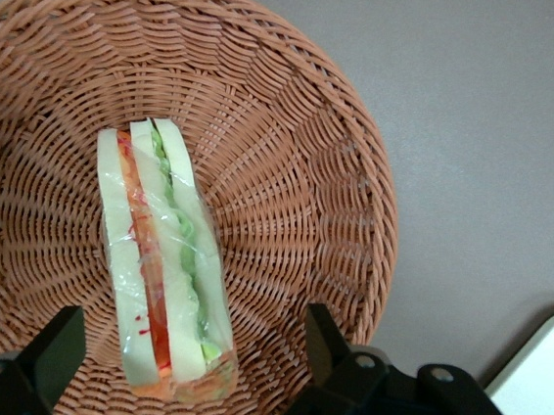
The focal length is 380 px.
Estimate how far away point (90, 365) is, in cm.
26.7
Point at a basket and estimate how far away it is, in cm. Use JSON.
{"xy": [319, 141], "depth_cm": 23.2}
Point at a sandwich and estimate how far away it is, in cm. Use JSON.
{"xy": [158, 259], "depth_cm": 18.0}
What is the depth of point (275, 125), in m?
0.248
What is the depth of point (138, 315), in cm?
17.2
